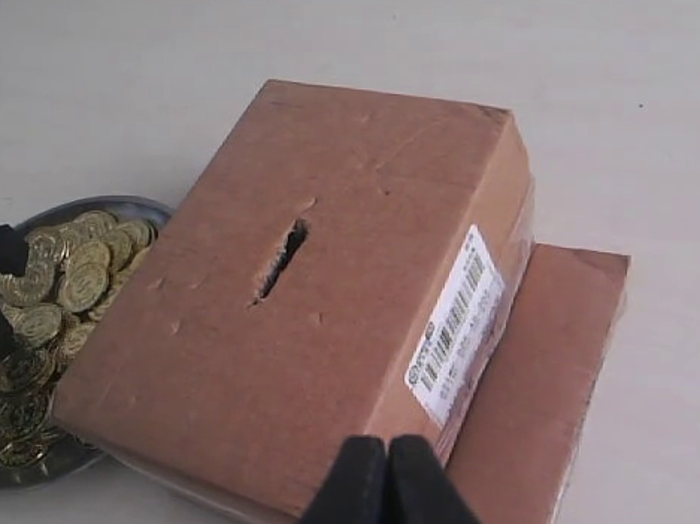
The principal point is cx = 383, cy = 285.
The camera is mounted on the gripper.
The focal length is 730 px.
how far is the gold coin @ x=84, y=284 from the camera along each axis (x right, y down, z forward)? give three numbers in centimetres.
(-18.7, -0.1, 46.4)

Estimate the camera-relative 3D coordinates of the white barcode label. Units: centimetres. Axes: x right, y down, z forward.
(3.6, 0.6, 30.8)

